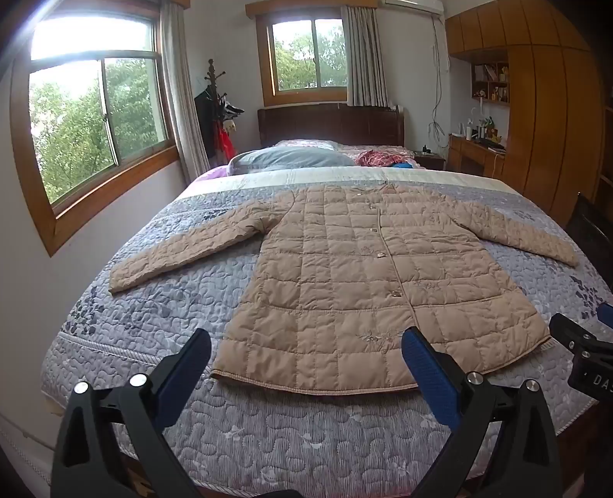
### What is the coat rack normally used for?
Hanging coats, hats and bags.

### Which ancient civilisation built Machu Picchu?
The Inca civilisation built Machu Picchu.

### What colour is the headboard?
The headboard is dark brown.

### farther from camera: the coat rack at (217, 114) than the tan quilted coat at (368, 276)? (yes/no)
Yes

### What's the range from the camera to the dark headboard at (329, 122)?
8.3ft

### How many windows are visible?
Two windows are visible.

